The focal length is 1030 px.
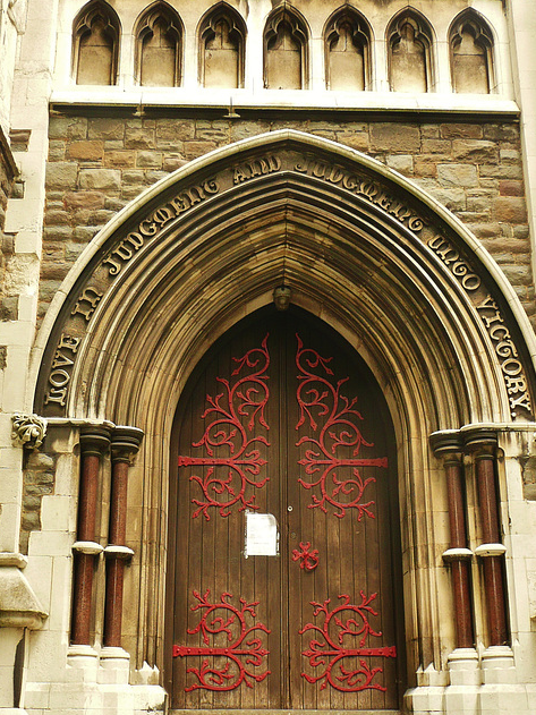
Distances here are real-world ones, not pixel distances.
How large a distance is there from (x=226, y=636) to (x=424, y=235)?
11.6 ft

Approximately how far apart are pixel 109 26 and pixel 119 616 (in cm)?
489

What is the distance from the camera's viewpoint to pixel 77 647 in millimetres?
7190

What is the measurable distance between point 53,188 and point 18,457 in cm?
221

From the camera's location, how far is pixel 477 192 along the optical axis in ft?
27.4

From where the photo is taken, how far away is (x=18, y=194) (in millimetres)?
8059

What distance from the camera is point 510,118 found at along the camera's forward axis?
8.52m

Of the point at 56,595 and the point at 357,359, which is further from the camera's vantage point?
the point at 357,359

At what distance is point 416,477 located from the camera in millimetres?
8073

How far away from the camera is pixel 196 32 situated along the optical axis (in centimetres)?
870

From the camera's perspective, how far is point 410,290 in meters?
8.20

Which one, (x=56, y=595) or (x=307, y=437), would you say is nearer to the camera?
(x=56, y=595)

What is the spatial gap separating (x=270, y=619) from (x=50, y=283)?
3153mm

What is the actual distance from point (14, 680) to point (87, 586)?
805 millimetres

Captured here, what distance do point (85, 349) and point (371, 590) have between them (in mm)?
2985

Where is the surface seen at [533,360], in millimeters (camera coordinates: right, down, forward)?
(2021, 26, 7861)

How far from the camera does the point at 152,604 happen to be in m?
7.76

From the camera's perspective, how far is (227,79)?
8723mm

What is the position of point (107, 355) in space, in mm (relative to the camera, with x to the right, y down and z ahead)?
(-1225, -17, 7851)

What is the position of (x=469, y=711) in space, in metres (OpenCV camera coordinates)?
(1.40, 2.45, 7.15)
